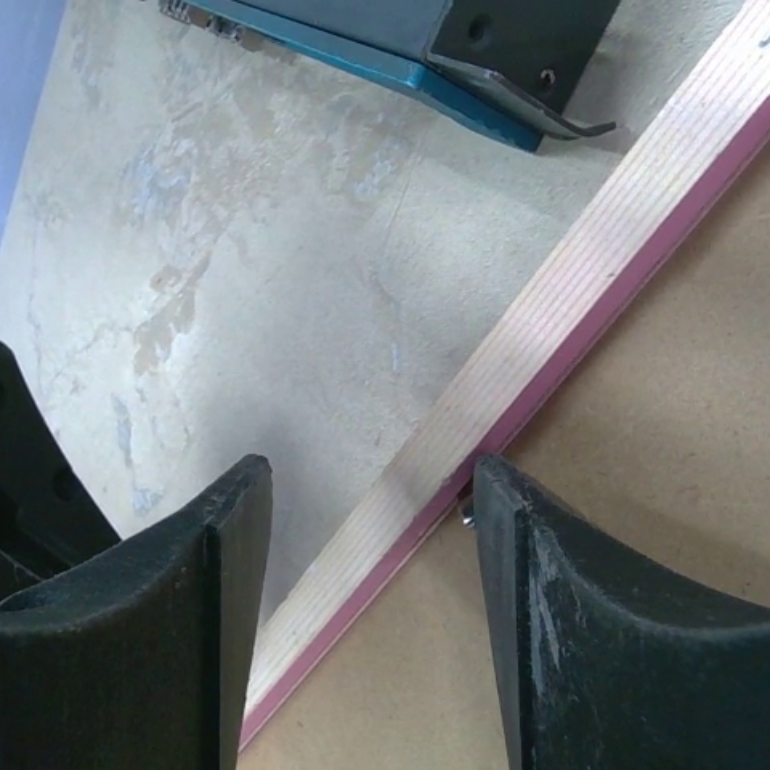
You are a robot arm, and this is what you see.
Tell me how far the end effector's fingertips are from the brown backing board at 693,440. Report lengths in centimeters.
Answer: 6.4
